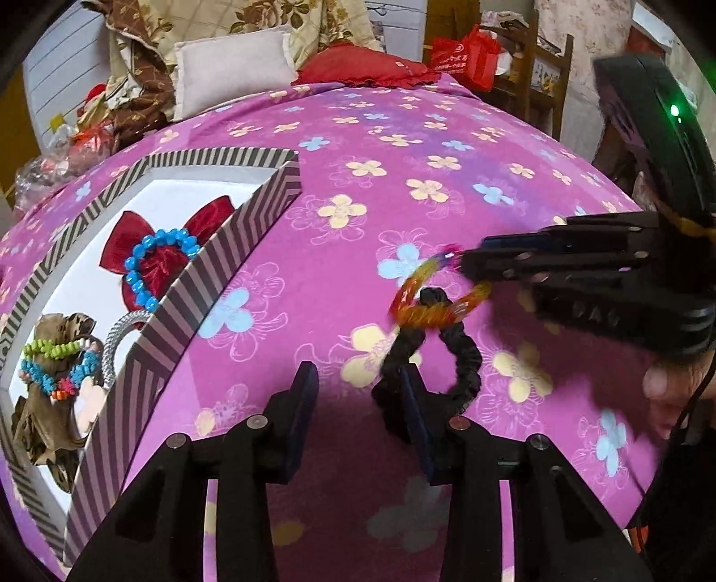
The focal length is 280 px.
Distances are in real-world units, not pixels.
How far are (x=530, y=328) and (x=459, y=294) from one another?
0.05 m

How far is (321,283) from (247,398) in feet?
0.26

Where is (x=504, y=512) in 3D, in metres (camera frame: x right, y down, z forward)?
(0.069, 0.099, 0.087)

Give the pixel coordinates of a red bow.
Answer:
(121,251)

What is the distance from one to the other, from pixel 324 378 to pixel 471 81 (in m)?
1.23

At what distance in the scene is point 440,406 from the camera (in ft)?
0.29

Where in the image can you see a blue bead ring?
(139, 269)

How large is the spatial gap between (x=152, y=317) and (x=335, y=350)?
93 mm

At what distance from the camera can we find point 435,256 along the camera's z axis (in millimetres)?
174

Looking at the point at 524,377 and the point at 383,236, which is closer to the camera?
the point at 524,377

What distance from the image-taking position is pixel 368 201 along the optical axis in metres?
0.21

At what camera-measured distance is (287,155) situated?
19.4 cm

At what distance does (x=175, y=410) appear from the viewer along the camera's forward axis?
11.3cm

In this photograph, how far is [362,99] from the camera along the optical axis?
44.8 centimetres

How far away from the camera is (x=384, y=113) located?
38.4cm

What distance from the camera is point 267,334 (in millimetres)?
143

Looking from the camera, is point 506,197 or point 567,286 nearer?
point 567,286

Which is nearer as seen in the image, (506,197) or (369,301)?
(369,301)

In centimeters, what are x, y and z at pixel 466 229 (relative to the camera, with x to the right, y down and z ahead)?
(8.5, -5.6, 19.9)
